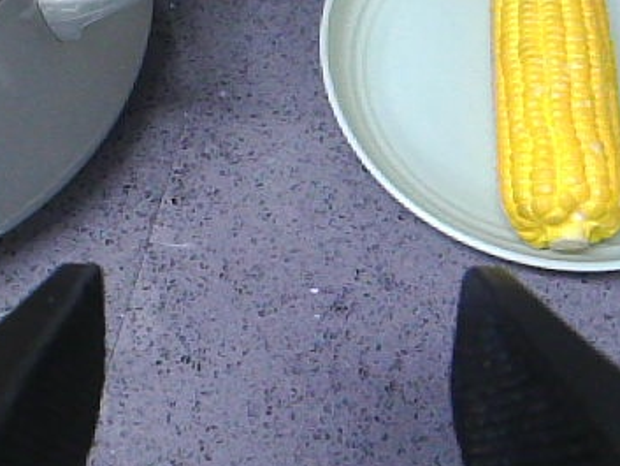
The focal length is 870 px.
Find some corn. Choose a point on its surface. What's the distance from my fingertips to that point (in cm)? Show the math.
Where the fingertips would meet: pixel (291, 327), depth ≈ 12.0 cm
Corn: pixel (561, 155), depth ≈ 32.2 cm
Forward = object depth − fingertip depth = 32.2 − 12.0 = 20.2 cm
Right of the fingertips ≈ 10.0 cm
Down from the fingertips ≈ -1.3 cm
Total distance = √(forward² + right² + down²) = √(20.2² + 10.0² + (-1.3)²) = 22.6 cm
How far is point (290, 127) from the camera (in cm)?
39.0
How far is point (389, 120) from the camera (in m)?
0.378
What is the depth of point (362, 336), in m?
0.345
